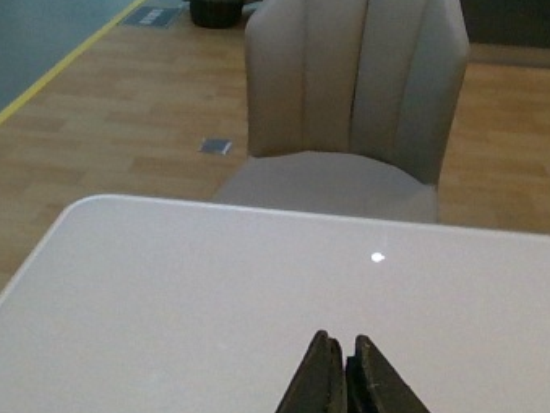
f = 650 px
Straight-line distance, the surface at column 127, row 342 to the surface at column 72, row 395: 73 millimetres.
The camera is separated from the surface at column 351, row 39 by 1316 millimetres.
Relative to the camera, the surface at column 373, row 313 sits at a depth of 630 millimetres.
